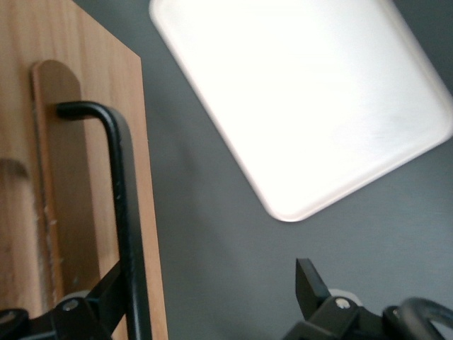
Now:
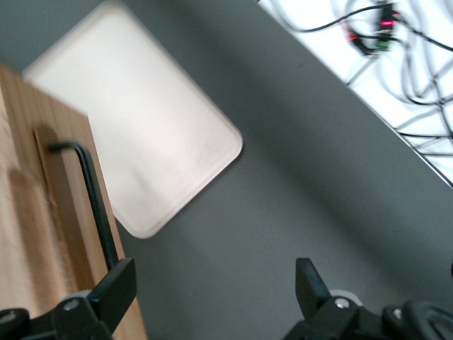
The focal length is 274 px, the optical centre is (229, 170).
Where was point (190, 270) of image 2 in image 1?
[336, 276]
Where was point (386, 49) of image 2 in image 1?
out of view
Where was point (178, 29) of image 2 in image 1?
out of view
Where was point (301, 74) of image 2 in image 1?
out of view
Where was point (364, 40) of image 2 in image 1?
out of view
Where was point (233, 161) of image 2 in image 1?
[434, 147]
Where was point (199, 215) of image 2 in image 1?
[365, 209]
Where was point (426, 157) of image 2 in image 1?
out of view
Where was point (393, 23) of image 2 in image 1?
out of view
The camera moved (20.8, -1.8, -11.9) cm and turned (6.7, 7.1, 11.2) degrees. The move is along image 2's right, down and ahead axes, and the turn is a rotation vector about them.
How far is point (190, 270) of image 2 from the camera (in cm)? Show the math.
In image 1: (336, 276)
Lens distortion: small
With the camera's turn undone = (336, 276) rotated by (-6.7, -7.1, -11.2) degrees = (324, 289)
Parallax in x = 324 - 190 = 134 px
Pixels from centre = 324 - 229 = 95 px
Depth = (focal length * move right - pixels from centre * move ahead) / parallax = (274 * 20.8 - 95 * (-11.9)) / 134 = (5699.2 - (-1130.5)) / 134 = 6829.7 / 134 = 51.0 cm
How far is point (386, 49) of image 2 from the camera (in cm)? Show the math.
In image 1: out of view, so can't triangulate
Depth by eye ~ 51.9 cm
